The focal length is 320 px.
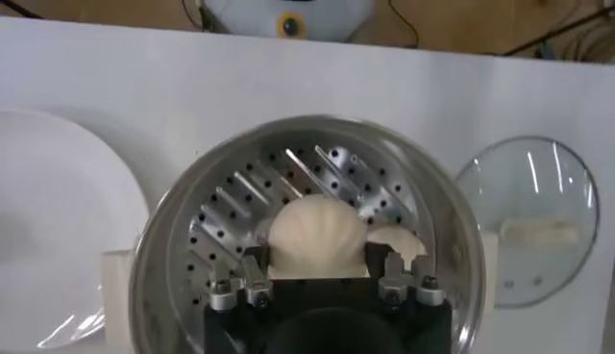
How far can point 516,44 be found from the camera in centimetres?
127.5

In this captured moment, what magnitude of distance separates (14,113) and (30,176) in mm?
81

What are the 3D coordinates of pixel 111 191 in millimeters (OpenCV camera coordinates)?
(-266, 12, 423)

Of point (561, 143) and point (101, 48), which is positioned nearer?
point (101, 48)

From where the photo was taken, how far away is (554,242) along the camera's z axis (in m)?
0.471

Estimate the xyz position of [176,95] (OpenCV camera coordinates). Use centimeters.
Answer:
(-18.3, -11.9, 43.3)

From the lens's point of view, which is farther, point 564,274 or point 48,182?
point 564,274

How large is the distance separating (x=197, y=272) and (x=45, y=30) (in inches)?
14.60

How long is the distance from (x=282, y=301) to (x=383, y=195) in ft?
0.679

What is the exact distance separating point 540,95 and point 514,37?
3.227 feet

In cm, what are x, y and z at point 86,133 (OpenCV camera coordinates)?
(-28.5, -6.3, 40.0)

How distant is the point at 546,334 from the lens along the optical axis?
1.881 ft

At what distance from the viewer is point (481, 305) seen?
0.280 metres

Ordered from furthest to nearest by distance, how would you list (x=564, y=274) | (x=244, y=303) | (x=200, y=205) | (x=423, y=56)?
1. (x=564, y=274)
2. (x=423, y=56)
3. (x=200, y=205)
4. (x=244, y=303)

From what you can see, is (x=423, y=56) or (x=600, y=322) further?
(x=600, y=322)

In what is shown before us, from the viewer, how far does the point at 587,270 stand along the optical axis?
0.570 meters

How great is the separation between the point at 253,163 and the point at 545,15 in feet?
5.093

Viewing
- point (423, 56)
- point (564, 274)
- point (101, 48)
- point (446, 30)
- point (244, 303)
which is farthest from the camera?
point (446, 30)

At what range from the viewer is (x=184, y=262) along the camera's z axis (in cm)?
31.2

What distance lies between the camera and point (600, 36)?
1.260m

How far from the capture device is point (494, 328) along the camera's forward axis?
1.819 feet

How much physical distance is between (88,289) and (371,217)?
40.1 cm

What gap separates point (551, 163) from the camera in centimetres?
53.2
